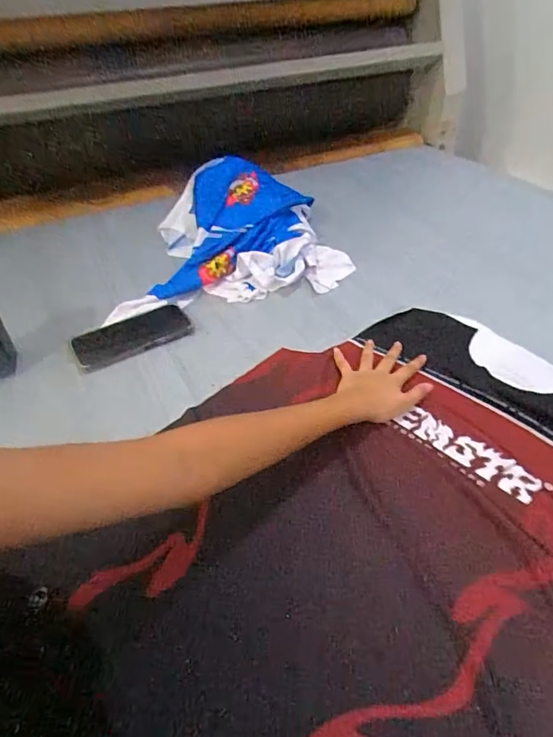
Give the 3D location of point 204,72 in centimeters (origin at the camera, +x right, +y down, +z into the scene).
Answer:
(-18.0, -73.9, 117.1)

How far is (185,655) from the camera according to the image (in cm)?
40.1

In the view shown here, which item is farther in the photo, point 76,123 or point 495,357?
point 76,123

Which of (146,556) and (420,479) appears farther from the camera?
(420,479)

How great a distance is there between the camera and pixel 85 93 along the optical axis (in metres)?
0.98

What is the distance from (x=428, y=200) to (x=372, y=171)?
0.19m

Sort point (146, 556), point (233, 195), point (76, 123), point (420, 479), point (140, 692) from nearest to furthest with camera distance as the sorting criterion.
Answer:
point (140, 692), point (146, 556), point (420, 479), point (233, 195), point (76, 123)

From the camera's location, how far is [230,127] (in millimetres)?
1370

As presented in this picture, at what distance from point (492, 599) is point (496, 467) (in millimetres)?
151

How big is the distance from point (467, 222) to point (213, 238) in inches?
32.77

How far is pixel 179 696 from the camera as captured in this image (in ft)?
1.25

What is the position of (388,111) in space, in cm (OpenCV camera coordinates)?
(34.7, -79.5, 145.0)

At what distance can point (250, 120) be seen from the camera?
4.440ft

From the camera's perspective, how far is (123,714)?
0.37 meters

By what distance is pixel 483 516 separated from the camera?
1.540 feet

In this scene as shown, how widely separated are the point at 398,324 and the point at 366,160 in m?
0.81

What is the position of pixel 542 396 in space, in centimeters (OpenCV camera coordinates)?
(33.9, 3.5, 59.8)

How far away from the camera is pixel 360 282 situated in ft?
2.64

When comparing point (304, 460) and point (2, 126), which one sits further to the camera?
point (2, 126)

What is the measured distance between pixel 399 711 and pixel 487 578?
5.41 inches

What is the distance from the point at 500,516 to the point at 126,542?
1.209 ft

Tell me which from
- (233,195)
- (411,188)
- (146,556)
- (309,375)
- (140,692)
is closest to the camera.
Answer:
(140,692)

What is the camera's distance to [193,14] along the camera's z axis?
1.22 metres
